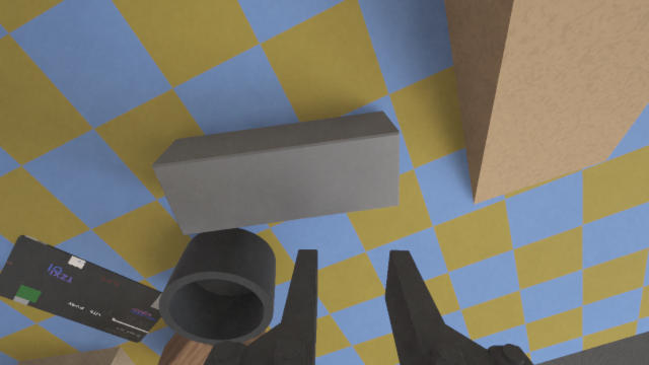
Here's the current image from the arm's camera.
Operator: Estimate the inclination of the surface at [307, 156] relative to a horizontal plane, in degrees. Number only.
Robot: 0
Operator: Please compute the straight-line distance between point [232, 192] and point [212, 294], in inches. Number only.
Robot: 3.6
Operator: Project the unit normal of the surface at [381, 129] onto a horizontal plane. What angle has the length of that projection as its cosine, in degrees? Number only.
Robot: 1
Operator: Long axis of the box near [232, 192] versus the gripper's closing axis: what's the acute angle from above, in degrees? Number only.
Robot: 7
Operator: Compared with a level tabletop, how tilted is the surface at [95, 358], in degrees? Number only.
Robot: 90
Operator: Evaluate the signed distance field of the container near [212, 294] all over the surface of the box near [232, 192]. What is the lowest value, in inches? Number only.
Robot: 0.7
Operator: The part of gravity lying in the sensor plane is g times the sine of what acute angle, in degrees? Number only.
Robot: 30
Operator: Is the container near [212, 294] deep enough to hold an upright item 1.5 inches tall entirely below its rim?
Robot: Nope.
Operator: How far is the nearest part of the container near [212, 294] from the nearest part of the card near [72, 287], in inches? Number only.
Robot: 0.8
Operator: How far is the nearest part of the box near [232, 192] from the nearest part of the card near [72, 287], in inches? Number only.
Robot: 2.9
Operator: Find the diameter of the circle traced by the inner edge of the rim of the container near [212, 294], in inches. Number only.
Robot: 1.8
